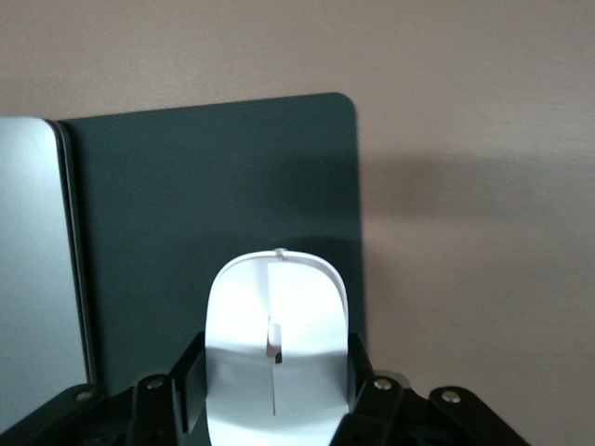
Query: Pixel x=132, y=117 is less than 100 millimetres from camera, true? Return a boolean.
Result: False
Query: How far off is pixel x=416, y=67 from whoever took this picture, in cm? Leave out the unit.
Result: 16.9
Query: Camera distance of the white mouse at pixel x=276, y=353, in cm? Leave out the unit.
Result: 13.0
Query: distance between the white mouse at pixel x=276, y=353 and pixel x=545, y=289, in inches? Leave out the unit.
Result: 5.8
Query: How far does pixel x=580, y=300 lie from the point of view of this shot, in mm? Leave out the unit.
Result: 185
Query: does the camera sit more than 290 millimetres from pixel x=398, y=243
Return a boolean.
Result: False
